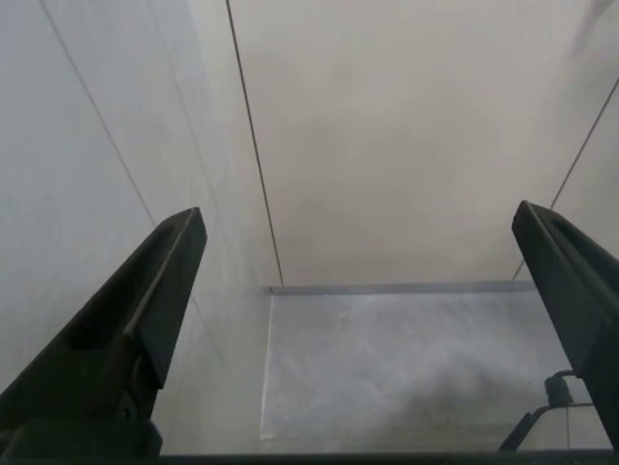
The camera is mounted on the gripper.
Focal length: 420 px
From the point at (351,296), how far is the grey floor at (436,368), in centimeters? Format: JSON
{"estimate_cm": 20.3}
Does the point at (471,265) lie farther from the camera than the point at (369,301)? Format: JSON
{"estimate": false}
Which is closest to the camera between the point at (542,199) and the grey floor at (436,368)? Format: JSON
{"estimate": "point at (542,199)"}
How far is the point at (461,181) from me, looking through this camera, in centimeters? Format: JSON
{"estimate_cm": 51.5}
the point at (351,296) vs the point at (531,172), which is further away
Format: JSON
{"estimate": "point at (351,296)"}
